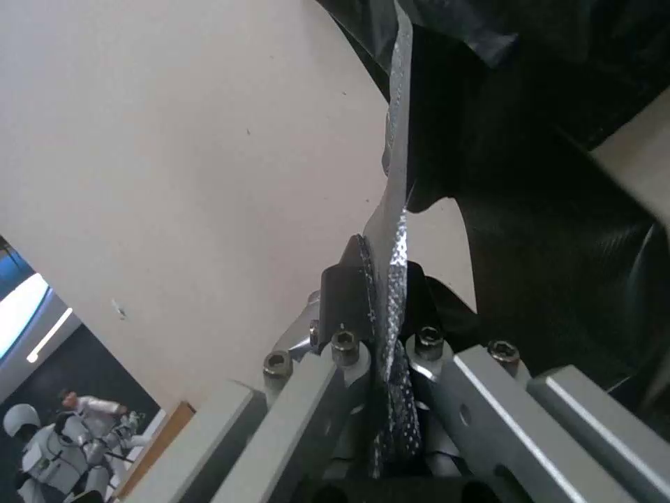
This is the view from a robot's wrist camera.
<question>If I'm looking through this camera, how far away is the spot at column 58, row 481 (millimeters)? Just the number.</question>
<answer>2118</answer>
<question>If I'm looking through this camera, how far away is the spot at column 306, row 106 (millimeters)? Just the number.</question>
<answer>490</answer>
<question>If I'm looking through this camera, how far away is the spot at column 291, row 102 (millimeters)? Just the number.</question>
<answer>501</answer>
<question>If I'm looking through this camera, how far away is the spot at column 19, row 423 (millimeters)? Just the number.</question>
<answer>2167</answer>
